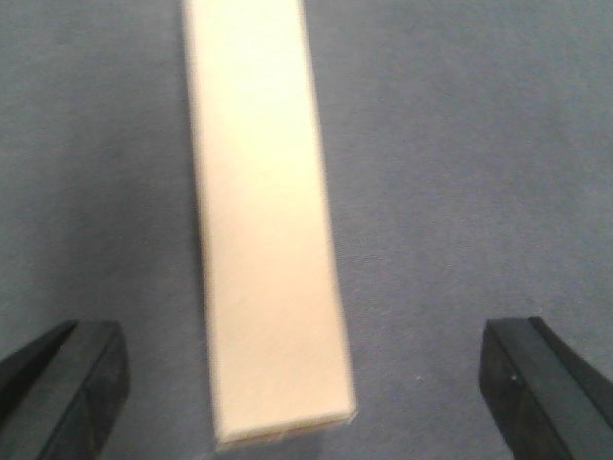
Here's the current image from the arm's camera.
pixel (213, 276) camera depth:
20 centimeters
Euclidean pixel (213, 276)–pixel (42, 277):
20 centimeters
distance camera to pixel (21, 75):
37 centimeters
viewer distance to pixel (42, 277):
34 centimeters
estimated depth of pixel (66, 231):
35 centimeters
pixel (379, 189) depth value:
39 centimeters
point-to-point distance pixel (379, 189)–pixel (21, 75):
28 centimeters
